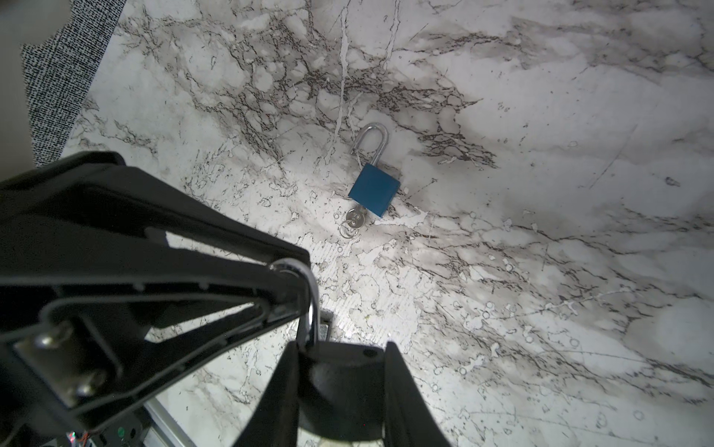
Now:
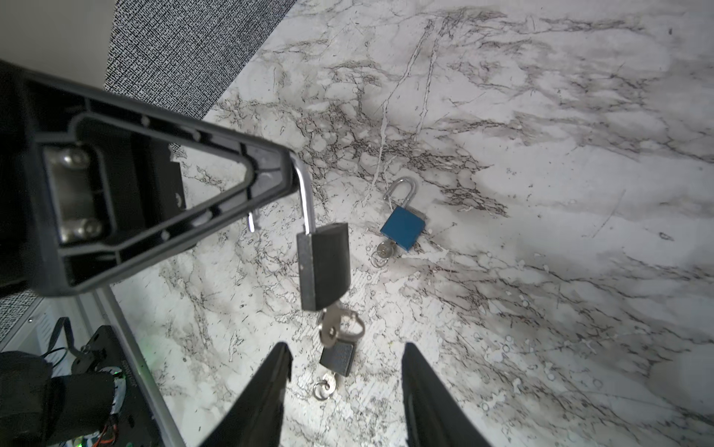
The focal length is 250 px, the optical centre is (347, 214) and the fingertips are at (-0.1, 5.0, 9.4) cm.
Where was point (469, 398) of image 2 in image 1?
[447, 364]
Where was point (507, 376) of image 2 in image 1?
[485, 341]
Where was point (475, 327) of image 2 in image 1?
[455, 295]
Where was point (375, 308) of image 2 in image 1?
[349, 282]
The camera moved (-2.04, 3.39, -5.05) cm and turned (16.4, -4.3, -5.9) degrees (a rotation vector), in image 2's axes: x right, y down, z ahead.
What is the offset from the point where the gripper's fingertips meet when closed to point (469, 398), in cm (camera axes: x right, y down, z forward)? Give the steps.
Match in image 1: (447, 364)
Lens distortion: small
Corrected for the turn = (447, 364) rotated by (-16.4, 4.3, 5.9) degrees = (476, 510)
Shift in y = 510 − 398 = 112 px
Pixels from centre = 510 − 214 = 296 px
Depth = (focal length × move down − pixels from centre × move ahead) / shift = (250 × 3.39 − 296 × (-5.05)) / 112 = (847.5 − (-1494.8)) / 112 = 2342.3 / 112 = 20.9 cm
Right of the camera ≈ 10.3 cm
Down from the camera ≈ 14.4 cm
Offset = (right, down, depth) − fingertips = (10.3, 14.4, 20.9) − (-0.1, 5.0, 9.4) = (10.4, 9.4, 11.5) cm
Would the fingertips close on that exact spot? no
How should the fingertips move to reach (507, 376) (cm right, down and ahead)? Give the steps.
Match in image 1: (485, 341)
Lens distortion: small
Corrected for the turn = (485, 341) rotated by (-16.4, 4.3, 5.9) degrees = (526, 481)
Shift in y = 481 − 376 = 105 px
Pixels from centre = 481 − 214 = 267 px
Depth = (focal length × move down − pixels from centre × move ahead) / shift = (250 × 3.39 − 267 × (-5.05)) / 105 = (847.5 − (-1348.35)) / 105 = 2195.85 / 105 = 20.9 cm
Right of the camera ≈ 13.4 cm
Down from the camera ≈ 12.6 cm
Offset = (right, down, depth) − fingertips = (13.4, 12.6, 20.9) − (-0.1, 5.0, 9.4) = (13.5, 7.6, 11.5) cm
Would the fingertips close on that exact spot? no
